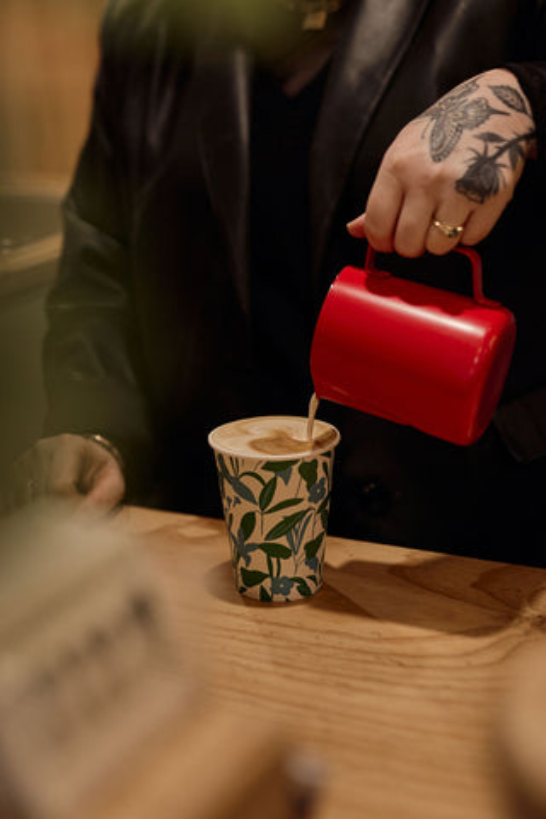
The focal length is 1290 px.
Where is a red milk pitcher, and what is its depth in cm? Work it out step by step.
Location: (413, 350)
Edge pixels: (318, 323), (504, 377)
Size in the image = sqrt((504 - 318)^2 + (377 - 323)^2) = 194 px
True size: about 10.7 cm
Distance from the camera = focal length * true size / size in the image = 1290 * 10.7 / 194 = 71.1 cm
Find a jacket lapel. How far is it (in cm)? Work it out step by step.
Location: (227, 152)
Edge pixels: (220, 57), (244, 309)
Size in the image = sqrt((244 - 220)^2 + (309 - 57)^2) = 253 px
True size: about 19.4 cm
Distance from the camera = focal length * true size / size in the image = 1290 * 19.4 / 253 = 98.9 cm
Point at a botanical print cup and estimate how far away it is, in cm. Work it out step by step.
Location: (275, 502)
Edge pixels: (272, 417), (280, 601)
Size in the image = sqrt((280 - 272)^2 + (601 - 417)^2) = 184 px
True size: about 10.6 cm
Distance from the camera = focal length * true size / size in the image = 1290 * 10.6 / 184 = 74.3 cm
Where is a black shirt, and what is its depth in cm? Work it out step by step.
Location: (282, 239)
Edge pixels: (272, 75), (282, 410)
Size in the image = sqrt((282 - 272)^2 + (410 - 75)^2) = 335 px
True size: about 25.8 cm
Distance from the camera = focal length * true size / size in the image = 1290 * 25.8 / 335 = 99.3 cm
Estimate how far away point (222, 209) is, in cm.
98.4
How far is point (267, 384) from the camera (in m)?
1.028
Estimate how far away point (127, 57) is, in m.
1.048
